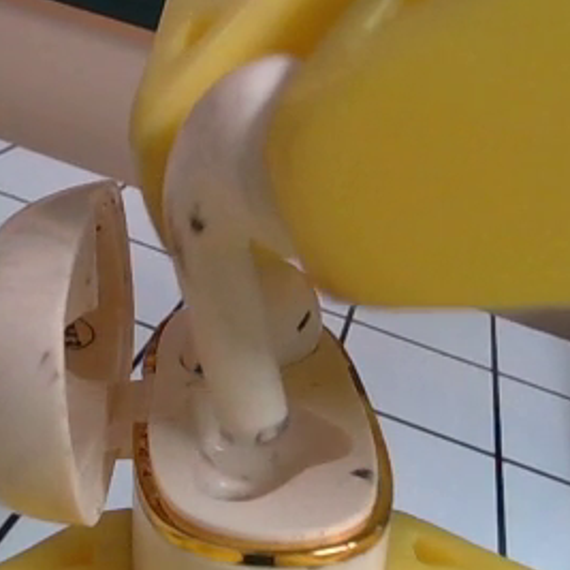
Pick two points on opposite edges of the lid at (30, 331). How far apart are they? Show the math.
Actual size ≈ 2.9 cm
Edge pixels: (30, 206), (30, 515)
Apparent size = 515 - 206 = 309 px
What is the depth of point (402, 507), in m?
0.400
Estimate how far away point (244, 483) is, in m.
0.070
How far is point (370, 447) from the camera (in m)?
0.074
